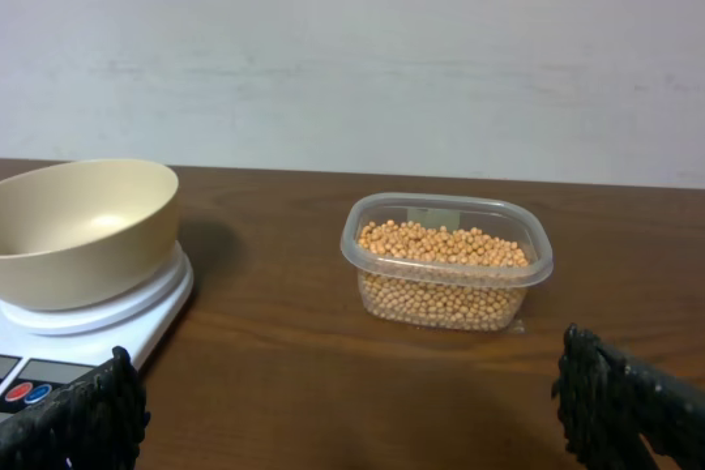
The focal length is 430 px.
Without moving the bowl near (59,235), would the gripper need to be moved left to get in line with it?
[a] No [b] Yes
b
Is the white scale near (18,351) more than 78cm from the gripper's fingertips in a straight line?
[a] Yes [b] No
b
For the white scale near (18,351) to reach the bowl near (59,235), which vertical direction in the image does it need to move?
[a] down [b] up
b
